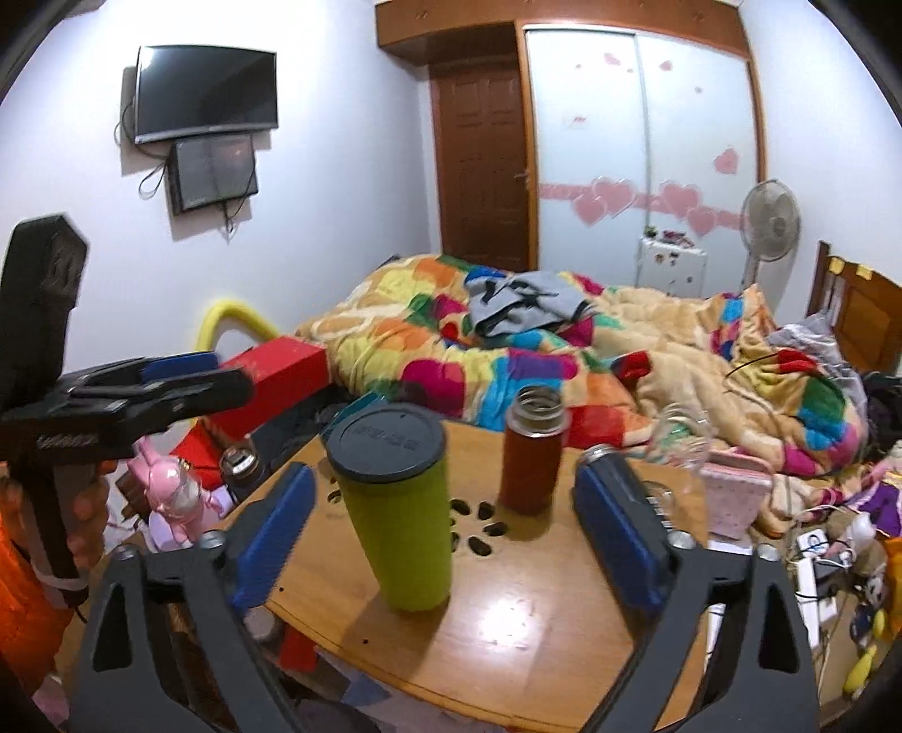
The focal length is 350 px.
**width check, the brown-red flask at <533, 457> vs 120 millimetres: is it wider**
no

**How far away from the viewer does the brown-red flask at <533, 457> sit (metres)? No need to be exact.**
0.30 metres

